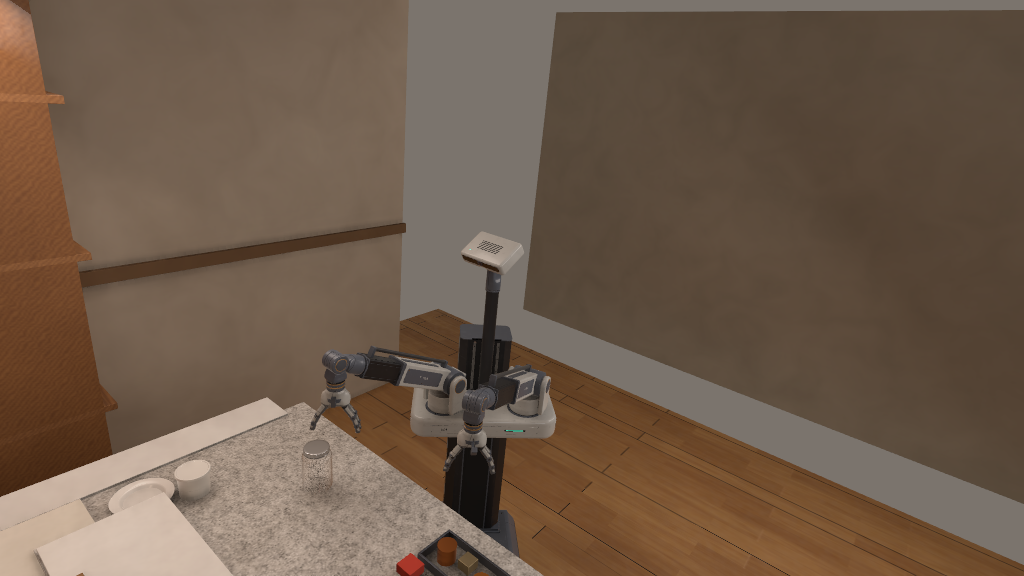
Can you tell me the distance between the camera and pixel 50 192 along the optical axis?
202.6 cm

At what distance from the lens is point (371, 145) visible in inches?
141.71

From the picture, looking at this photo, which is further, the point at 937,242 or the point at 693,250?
the point at 693,250

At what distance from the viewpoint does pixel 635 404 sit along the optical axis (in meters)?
4.432

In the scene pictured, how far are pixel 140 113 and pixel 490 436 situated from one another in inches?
87.32

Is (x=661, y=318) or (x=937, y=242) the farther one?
(x=661, y=318)

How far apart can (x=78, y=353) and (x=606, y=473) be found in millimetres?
2926

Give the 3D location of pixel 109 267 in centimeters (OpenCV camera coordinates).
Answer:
(-194.5, -9.9, 261.0)

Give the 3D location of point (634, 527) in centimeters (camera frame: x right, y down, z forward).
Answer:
(71.2, 139.2, 314.1)

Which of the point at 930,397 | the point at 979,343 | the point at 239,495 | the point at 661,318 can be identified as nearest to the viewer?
the point at 239,495

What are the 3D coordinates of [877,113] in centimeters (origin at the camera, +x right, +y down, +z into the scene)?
(253.7, -121.1, 375.1)

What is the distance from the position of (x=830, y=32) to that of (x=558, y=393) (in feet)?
10.935

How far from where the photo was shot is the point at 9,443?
7.052 feet

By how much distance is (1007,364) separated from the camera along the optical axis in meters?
3.596

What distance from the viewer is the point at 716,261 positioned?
4663 mm

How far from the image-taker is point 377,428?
3792 millimetres

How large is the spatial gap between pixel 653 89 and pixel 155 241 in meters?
3.906

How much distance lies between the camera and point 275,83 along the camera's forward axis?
2993mm

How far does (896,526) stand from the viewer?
11.037ft

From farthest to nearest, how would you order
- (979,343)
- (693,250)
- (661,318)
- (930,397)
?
(661,318), (693,250), (930,397), (979,343)

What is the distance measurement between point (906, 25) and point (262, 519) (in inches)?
180.32

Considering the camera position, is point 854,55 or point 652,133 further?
point 652,133

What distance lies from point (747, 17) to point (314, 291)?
3784 mm
